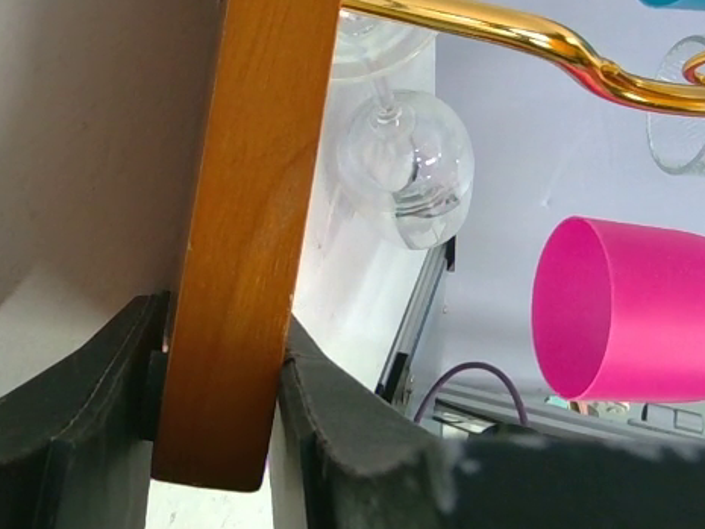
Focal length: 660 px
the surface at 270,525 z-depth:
35 centimetres
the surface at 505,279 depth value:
82 centimetres
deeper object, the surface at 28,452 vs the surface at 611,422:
The surface at 611,422
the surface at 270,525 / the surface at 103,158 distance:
25 centimetres
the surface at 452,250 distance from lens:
80 centimetres
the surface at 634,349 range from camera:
29 centimetres
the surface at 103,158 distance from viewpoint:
17 centimetres
